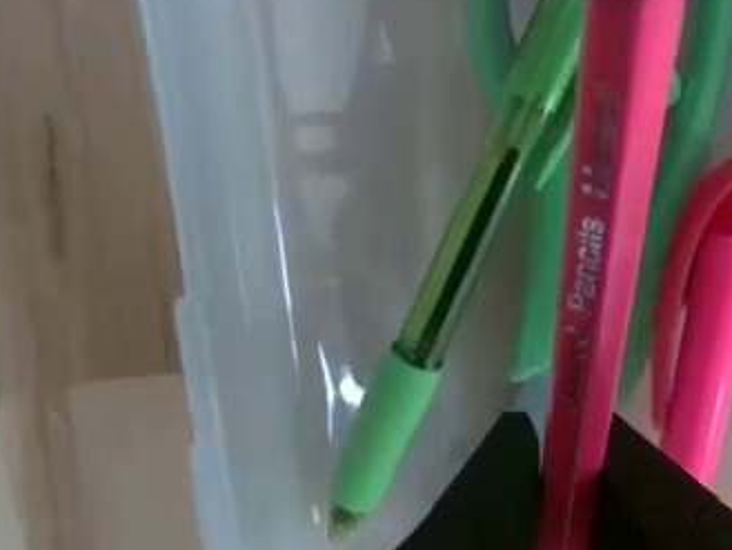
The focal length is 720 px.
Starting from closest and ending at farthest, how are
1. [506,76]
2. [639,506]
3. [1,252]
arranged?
1. [639,506]
2. [506,76]
3. [1,252]

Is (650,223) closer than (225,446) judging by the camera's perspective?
Yes

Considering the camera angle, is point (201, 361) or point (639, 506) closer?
point (639, 506)

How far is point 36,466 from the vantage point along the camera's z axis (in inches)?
6.06

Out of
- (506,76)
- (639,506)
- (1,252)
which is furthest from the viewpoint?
(1,252)

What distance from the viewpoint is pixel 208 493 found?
0.504 ft

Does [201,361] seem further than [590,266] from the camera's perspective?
Yes

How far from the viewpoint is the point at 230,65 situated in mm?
140

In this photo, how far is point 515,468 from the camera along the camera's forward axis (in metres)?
0.08

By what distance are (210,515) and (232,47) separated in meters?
0.09

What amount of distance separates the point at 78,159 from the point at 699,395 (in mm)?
123

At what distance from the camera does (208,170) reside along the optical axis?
0.14 meters

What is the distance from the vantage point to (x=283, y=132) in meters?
0.14

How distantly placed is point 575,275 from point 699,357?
0.228 feet

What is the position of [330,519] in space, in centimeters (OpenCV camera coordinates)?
(-0.7, 4.9, 14.5)

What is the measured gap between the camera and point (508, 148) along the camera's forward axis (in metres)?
0.12

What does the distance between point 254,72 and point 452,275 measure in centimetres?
5.3

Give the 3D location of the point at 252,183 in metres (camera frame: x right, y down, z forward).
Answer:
(-0.021, -0.017, 0.143)

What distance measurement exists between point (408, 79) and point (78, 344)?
82 mm

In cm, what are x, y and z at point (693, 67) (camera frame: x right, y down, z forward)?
(5.8, -3.7, 12.3)

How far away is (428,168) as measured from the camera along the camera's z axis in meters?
0.14

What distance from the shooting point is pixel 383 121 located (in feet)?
0.45

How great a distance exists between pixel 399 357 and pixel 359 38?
58 millimetres
